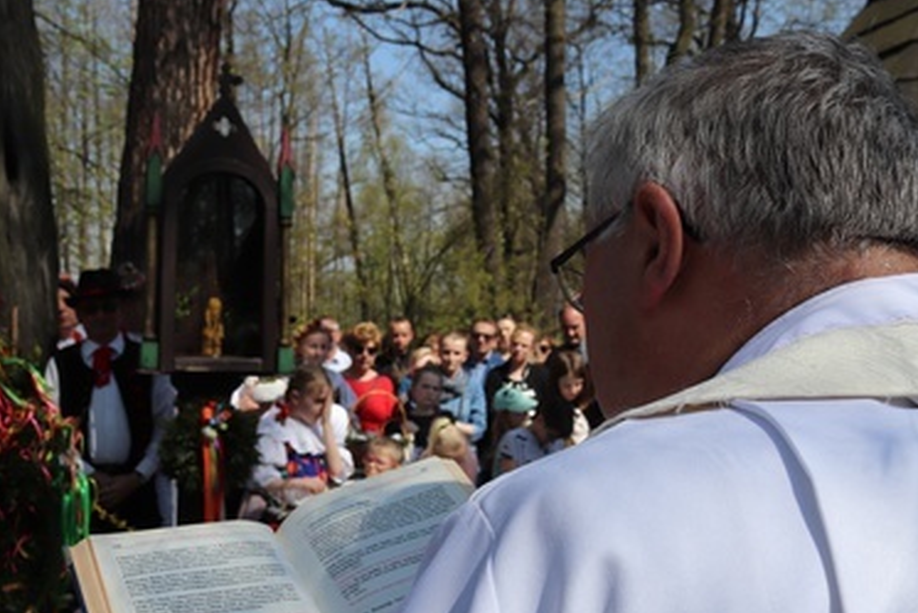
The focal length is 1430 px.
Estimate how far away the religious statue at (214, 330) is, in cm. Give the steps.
Endpoints: (213, 295), (212, 357)
True size ≈ 26.9 cm
Size in the image = √((213 − 212)² + (357 − 295)²) = 62 px
Distance = focal length × true size / size in the image = 1430 × 26.9 / 62 = 620.4 cm
